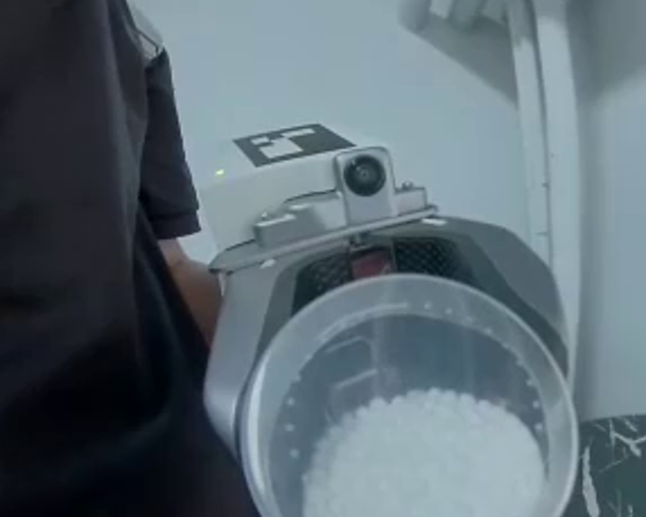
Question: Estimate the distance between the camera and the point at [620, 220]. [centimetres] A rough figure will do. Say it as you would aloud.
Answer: Eighty centimetres.

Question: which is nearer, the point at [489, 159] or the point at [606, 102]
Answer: The point at [606, 102].

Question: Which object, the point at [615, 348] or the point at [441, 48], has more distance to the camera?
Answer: The point at [441, 48].

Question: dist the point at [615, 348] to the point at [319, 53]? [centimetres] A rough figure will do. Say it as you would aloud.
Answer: One hundred fifty-eight centimetres.

